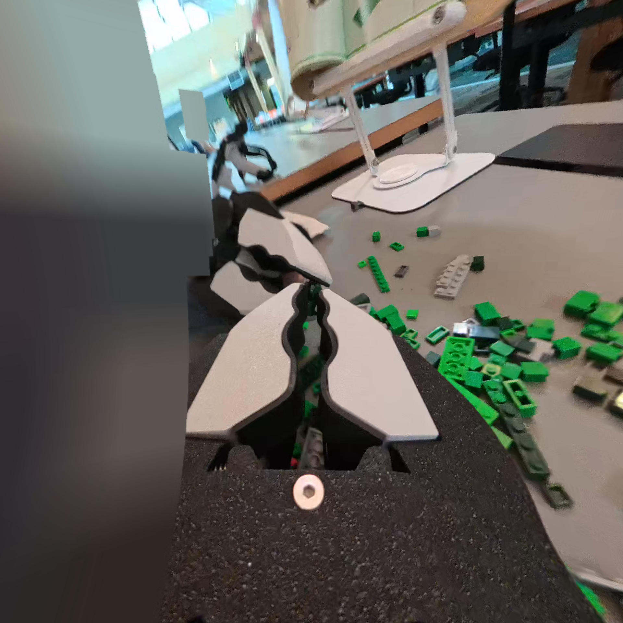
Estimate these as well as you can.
camera-to-pixel x=236, y=177 distance: 0.654 m.
pixel x=621, y=490 distance to camera: 0.106 m.
nearer the camera, pixel x=387, y=20 or pixel x=236, y=409: Pixel x=236, y=409.
